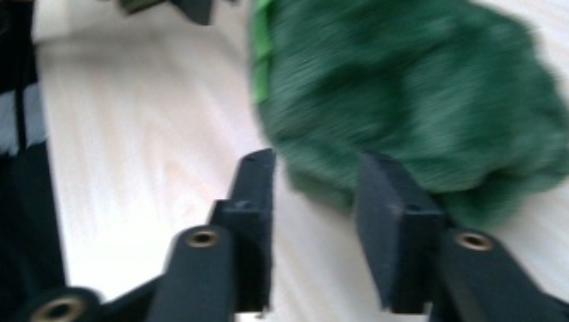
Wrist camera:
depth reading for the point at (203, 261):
6.5 cm.
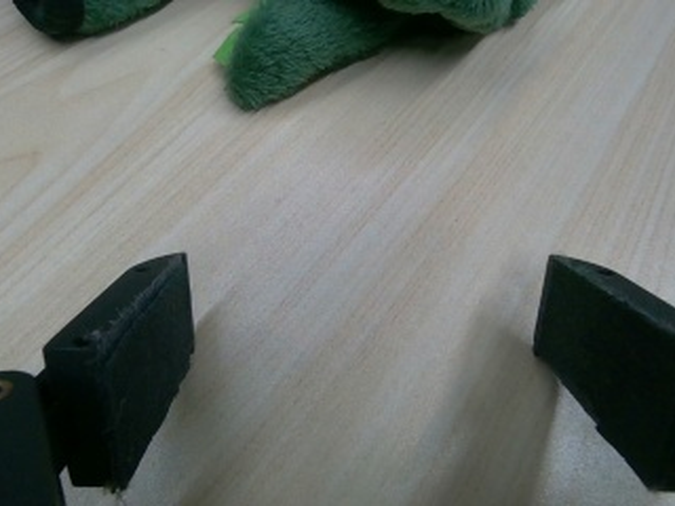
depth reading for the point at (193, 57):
14.8 cm.
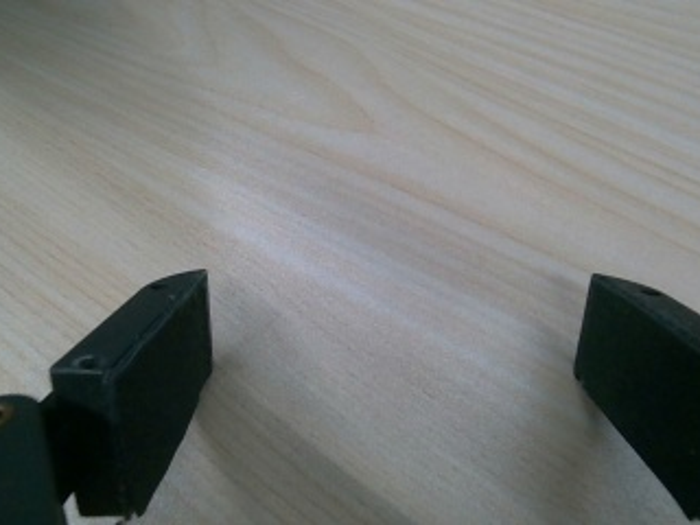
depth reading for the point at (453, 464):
9.4 cm.
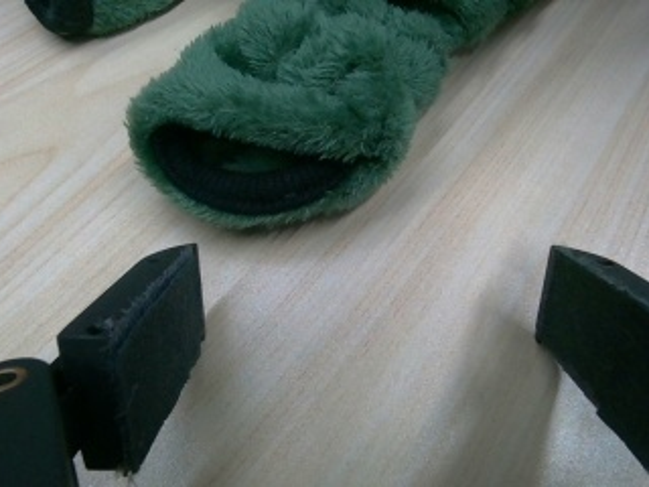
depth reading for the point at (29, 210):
12.1 cm.
